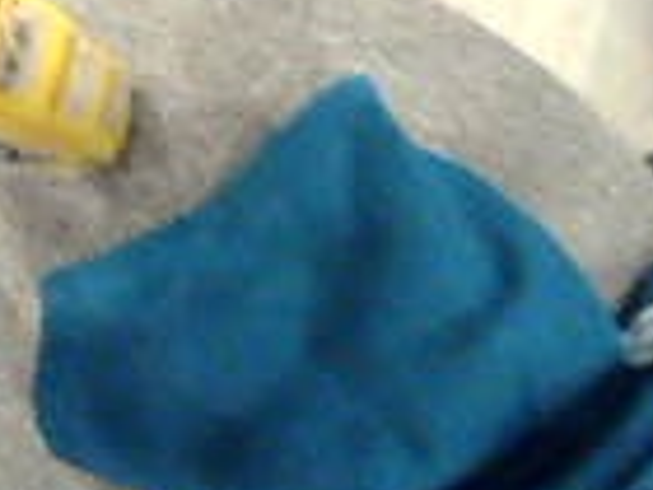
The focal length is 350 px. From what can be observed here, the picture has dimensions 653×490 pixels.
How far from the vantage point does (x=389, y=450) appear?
9.0 centimetres

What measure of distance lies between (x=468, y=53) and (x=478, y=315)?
0.326 feet

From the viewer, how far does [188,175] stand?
0.120 meters

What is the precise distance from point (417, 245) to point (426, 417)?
4.4cm

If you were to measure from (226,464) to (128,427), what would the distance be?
0.116 ft

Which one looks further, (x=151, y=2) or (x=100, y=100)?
(x=151, y=2)

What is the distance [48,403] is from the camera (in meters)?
0.105

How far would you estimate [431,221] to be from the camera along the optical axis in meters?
0.094

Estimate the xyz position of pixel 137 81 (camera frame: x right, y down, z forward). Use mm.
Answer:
(-73, -64, 115)

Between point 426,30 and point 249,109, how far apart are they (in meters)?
0.079

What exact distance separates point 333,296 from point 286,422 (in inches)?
1.47

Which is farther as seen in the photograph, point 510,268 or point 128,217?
point 128,217

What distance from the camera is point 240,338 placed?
0.337ft

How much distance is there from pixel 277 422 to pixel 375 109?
0.304ft

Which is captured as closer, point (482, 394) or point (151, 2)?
point (482, 394)

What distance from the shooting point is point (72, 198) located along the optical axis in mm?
115

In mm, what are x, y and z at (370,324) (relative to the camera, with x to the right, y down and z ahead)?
(12, 21, 97)

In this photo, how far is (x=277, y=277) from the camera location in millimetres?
106

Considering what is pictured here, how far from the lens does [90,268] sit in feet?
0.368

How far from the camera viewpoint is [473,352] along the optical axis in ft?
0.295

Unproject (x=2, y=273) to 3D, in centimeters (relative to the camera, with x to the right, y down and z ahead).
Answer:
(-13.9, 2.1, 11.4)
